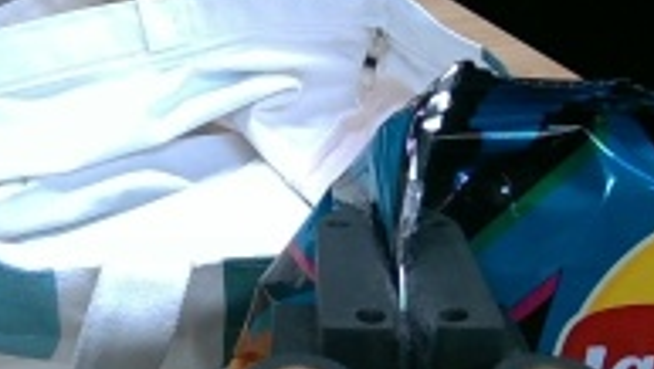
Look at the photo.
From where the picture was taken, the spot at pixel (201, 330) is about 8.4 in away.
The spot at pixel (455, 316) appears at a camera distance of 3.3 in.
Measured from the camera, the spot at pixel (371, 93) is 16.3 in away.
